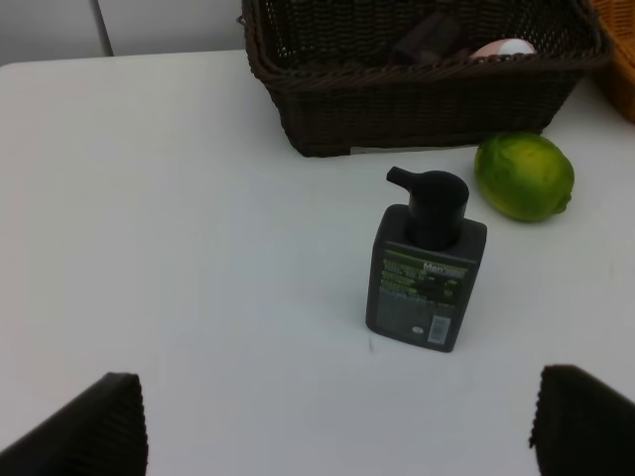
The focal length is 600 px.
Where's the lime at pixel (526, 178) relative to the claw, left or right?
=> Right, no doubt.
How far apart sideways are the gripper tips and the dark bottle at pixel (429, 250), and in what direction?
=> Probably 2.3 in right.
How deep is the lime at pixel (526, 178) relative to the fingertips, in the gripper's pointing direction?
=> Approximately 13.4 in.
